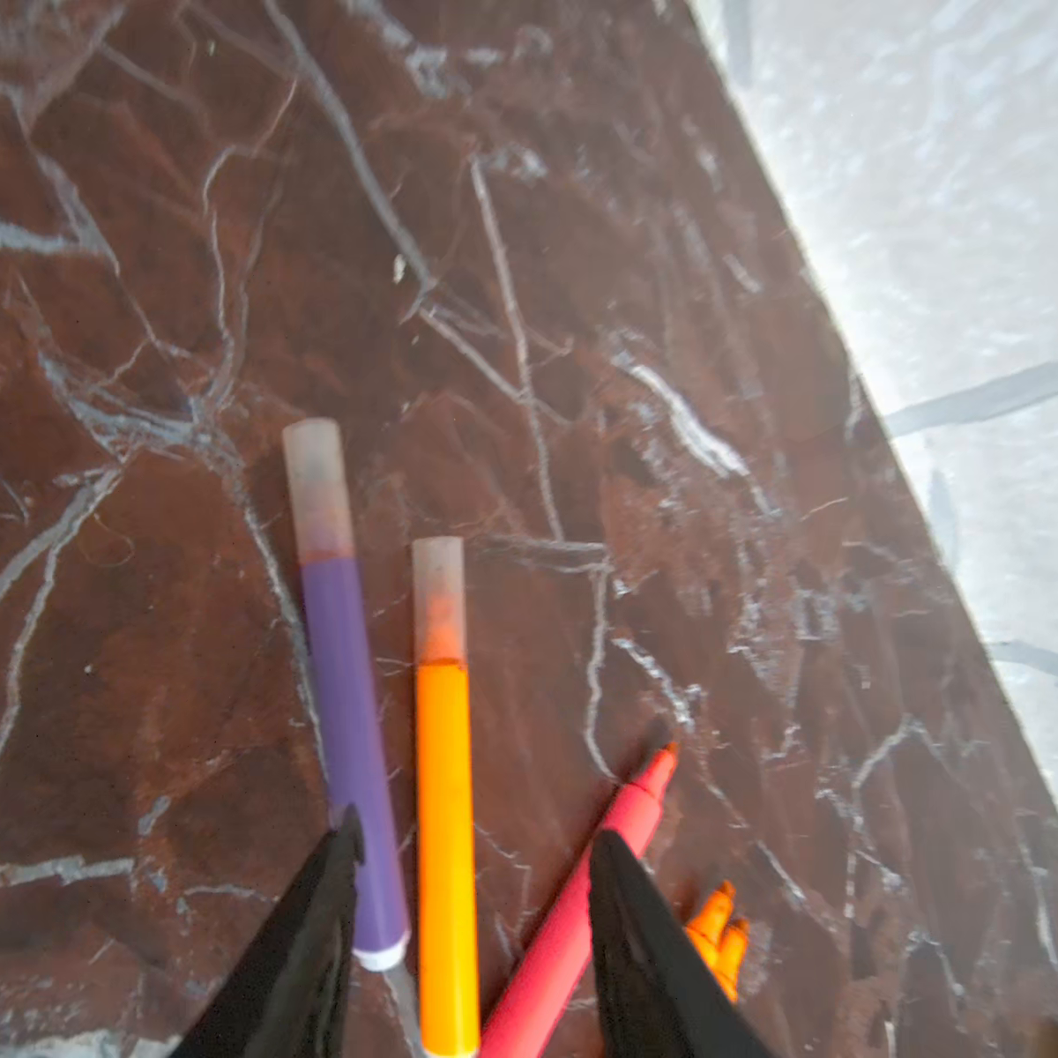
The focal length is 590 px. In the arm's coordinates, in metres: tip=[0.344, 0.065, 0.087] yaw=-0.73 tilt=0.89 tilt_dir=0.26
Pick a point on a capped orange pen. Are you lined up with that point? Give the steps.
Capped orange pen: pixel (443, 825)
Going straight down, the gripper lands at: (300, 796)
Gap right in the image: about 0.036 m
Gap up in the image: about -0.008 m
Image right, in the arm's axes = (cos(yaw), sin(yaw)) = (cos(-0.73), sin(-0.73)) = (0.745, -0.667)
Image up, in the arm's axes = (-sin(yaw), cos(yaw)) = (0.667, 0.745)
Move = gap right * image right + gap up * image up = 0.036 * (0.745, -0.667) + (-0.008) * (0.667, 0.745) = (0.021, -0.030) m
New position = tip + move = (0.344, 0.065) + (0.021, -0.030) = (0.365, 0.035) m
Length of the move = sqrt(0.021^2 + (-0.030)^2) = 0.037 m
Lined up (within 0.02 m)? 0.037 >= 0.02, so no
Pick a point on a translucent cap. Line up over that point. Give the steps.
Translucent cap: pixel (315, 486)
Going straight down, the gripper lands at: (300, 796)
Gap right in the image: about -0.005 m (measured in the arm's xy plane; from this camera angle, the point appears right of the landing spot)
Gap up in the image: about 0.076 m
Image right, in the arm's axes = (cos(yaw), sin(yaw)) = (cos(-0.73), sin(-0.73)) = (0.745, -0.667)
Image up, in the arm's axes = (-sin(yaw), cos(yaw)) = (0.667, 0.745)
Move = gap right * image right + gap up * image up = -0.005 * (0.745, -0.667) + 0.076 * (0.667, 0.745) = (0.047, 0.060) m
New position = tip + move = (0.344, 0.065) + (0.047, 0.060) = (0.391, 0.125) m
Length of the move = sqrt(0.047^2 + 0.060^2) = 0.076 m
Lined up before moving (within 0.02 m)? 0.076 >= 0.02, so no
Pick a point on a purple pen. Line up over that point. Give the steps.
Purple pen: pixel (353, 733)
Going straight down, the gripper lands at: (300, 796)
Gap right in the image: about 0.009 m
Gap up in the image: about 0.016 m
Image right, in the arm's axes = (cos(yaw), sin(yaw)) = (cos(-0.73), sin(-0.73)) = (0.745, -0.667)
Image up, in the arm's axes = (-sin(yaw), cos(yaw)) = (0.667, 0.745)
Move = gap right * image right + gap up * image up = 0.009 * (0.745, -0.667) + 0.016 * (0.667, 0.745) = (0.017, 0.006) m
New position = tip + move = (0.344, 0.065) + (0.017, 0.006) = (0.361, 0.071) m
Length of the move = sqrt(0.017^2 + 0.006^2) = 0.018 m
Lined up before moving (within 0.02 m)? 0.018 < 0.02, so yes
